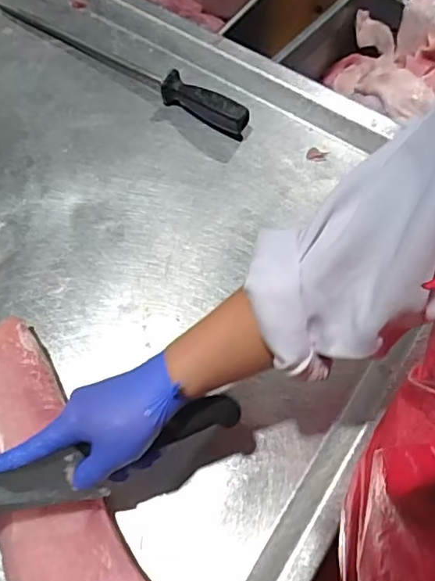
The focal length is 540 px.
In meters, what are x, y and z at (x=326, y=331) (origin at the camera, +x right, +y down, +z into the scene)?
(0.079, 0.031, 0.399)

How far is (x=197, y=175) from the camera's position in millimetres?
702

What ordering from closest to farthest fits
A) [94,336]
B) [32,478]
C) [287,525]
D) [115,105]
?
[32,478]
[287,525]
[94,336]
[115,105]

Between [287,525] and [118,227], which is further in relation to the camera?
[118,227]

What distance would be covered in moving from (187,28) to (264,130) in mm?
182

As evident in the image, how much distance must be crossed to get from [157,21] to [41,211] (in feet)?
1.05

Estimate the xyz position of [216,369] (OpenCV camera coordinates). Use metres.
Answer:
(-0.001, 0.060, 0.409)

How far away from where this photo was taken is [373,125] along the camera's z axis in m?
0.72

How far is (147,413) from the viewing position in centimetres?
40.9

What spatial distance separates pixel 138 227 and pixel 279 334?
1.087ft

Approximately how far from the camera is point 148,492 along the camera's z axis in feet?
1.72

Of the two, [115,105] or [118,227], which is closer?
[118,227]

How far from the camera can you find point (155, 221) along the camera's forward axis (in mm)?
671

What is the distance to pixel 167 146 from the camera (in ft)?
2.35

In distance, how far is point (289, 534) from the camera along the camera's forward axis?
0.50 meters

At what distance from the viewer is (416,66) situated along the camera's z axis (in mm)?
1003

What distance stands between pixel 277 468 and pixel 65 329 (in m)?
0.28

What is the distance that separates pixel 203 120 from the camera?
722 millimetres

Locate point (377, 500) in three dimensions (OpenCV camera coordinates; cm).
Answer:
(11.1, 14.6, 37.3)

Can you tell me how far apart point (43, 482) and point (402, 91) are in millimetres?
831

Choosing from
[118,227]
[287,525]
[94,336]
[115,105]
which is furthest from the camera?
[115,105]

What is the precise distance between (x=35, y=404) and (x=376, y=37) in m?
0.93

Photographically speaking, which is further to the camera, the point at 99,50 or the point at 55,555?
the point at 99,50
